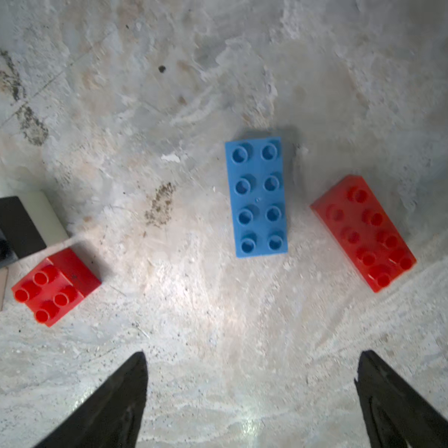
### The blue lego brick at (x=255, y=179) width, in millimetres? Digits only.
31

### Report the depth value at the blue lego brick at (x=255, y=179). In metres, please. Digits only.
0.143

